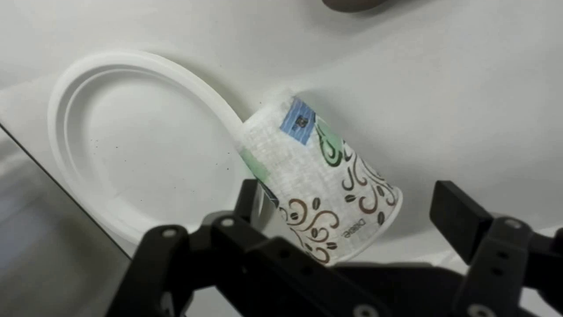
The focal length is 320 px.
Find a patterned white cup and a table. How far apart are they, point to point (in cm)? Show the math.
Patterned white cup: at (316, 176), depth ~ 20.8 cm
Table: at (462, 110), depth ~ 23.4 cm
Difference in the image plane ~ 11.7 cm
Depth difference = 23.4 - 20.8 = 2.6 cm
Distance = sqrt(difference in the image plane**2 + depth difference**2) = sqrt(11.7**2 + 2.6**2) = 12.0 cm
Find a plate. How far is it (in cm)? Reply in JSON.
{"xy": [149, 145], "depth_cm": 32.4}
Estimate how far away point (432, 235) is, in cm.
29.1
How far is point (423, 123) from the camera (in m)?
0.245
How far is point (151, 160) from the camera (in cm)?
33.4
